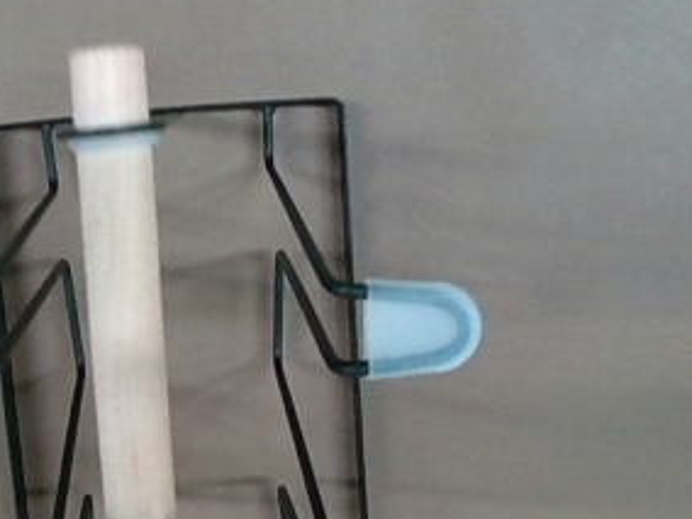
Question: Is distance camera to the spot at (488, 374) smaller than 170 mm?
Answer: no

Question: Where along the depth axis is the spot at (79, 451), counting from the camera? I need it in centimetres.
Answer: 34.7 cm

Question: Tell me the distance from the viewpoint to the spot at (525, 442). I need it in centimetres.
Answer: 36.9 cm

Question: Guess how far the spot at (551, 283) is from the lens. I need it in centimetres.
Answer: 36.0 cm

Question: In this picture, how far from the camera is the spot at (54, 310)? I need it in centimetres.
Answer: 33.6 cm

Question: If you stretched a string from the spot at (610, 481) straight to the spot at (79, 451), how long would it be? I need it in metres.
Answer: 0.200 m

